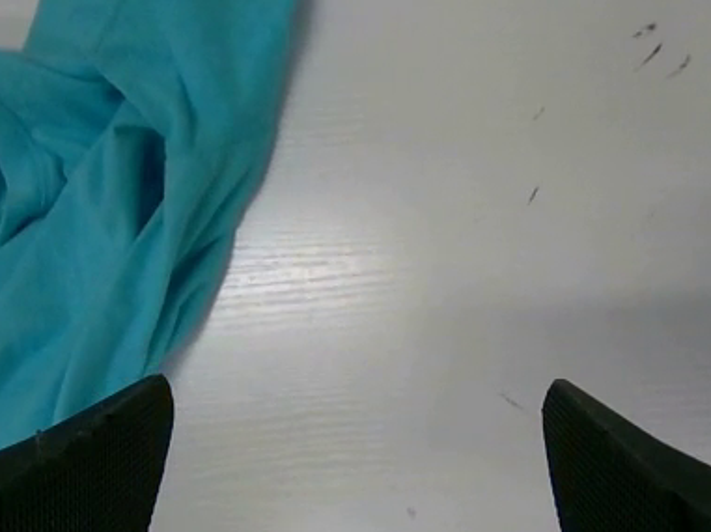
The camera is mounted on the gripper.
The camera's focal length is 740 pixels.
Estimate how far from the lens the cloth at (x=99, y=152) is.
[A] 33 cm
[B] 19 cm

A

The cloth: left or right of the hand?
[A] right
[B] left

B

